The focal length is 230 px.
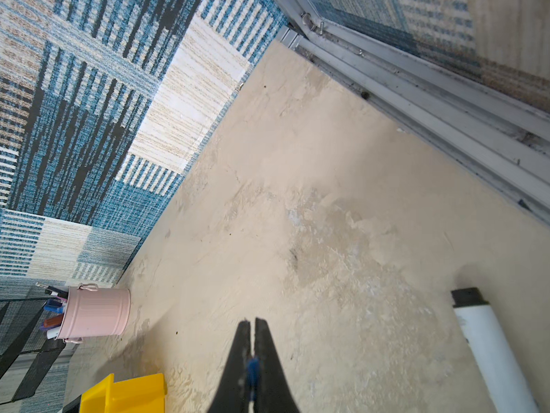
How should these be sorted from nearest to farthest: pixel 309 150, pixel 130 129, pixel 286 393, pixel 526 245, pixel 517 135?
pixel 286 393
pixel 526 245
pixel 517 135
pixel 309 150
pixel 130 129

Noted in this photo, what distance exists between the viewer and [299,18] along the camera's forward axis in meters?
0.361

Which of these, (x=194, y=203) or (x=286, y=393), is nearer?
(x=286, y=393)

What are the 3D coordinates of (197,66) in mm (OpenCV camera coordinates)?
(-132, -219, 375)

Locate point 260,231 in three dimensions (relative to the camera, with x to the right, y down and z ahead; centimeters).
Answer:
(-1.9, 2.8, 27.9)

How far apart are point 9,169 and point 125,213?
0.203 meters

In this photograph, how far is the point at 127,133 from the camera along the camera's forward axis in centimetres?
40.0

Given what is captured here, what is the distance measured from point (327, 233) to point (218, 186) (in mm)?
207

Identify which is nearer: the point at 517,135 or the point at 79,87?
the point at 517,135

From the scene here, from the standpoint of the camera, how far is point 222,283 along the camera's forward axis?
30.3 centimetres

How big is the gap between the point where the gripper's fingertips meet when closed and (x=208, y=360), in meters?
0.242

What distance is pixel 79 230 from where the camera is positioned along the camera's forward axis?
491 millimetres

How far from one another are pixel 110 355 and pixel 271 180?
0.554 metres

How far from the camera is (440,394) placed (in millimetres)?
149

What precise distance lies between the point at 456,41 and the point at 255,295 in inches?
10.87

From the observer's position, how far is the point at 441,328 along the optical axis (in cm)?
15.5

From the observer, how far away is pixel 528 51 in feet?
0.510

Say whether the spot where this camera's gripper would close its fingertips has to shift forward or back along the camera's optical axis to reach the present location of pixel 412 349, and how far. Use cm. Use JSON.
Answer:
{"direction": "forward", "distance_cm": 6.8}

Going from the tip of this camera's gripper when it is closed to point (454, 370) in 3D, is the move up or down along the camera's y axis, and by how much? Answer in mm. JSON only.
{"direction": "down", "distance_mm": 40}

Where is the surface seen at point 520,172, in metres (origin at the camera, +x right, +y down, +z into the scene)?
(0.149, -0.020, 0.157)

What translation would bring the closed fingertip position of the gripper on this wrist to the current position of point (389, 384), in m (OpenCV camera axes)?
(0.086, 0.062, 0.071)

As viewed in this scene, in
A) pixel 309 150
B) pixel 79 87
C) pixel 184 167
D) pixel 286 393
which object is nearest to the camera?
pixel 286 393

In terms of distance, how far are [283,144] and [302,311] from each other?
17.8cm

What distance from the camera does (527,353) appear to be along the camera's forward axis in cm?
13.2

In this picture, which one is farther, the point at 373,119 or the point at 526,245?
the point at 373,119

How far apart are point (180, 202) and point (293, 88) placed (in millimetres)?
290

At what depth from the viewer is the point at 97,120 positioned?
36.7cm
